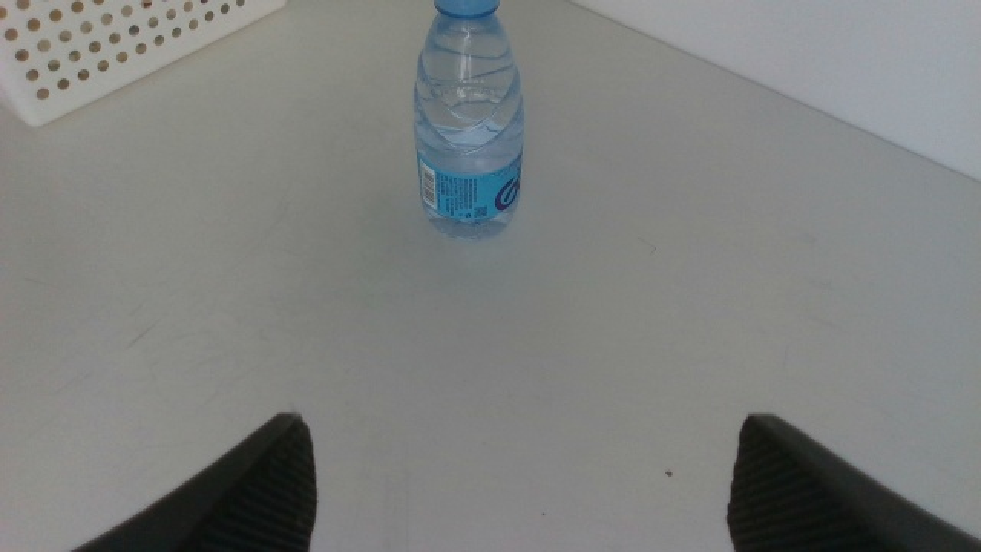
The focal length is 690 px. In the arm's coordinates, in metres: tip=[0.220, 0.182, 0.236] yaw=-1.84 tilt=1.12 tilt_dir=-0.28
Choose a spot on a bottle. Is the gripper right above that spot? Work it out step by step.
Bottle: at (468, 82)
Spot straight below the gripper: below the picture
Error right in the picture ≈ -0.018 m
Error up in the picture ≈ 0.267 m
Picture right, in the arm's axes = (cos(yaw), sin(yaw)) = (cos(-1.84), sin(-1.84)) = (-0.266, -0.964)
Picture up, in the arm's axes = (-sin(yaw), cos(yaw)) = (0.964, -0.266)
Move = error right × picture right + error up × picture up = -0.018 × (-0.266, -0.964) + 0.267 × (0.964, -0.266) = (0.262, -0.054) m
New position = tip + move = (0.220, 0.182) + (0.262, -0.054) = (0.482, 0.128) m
Distance to move = √(0.262² + (-0.054)²) = 0.268 m
Lined up (within 0.02 m)? 0.268 ≥ 0.02, so no
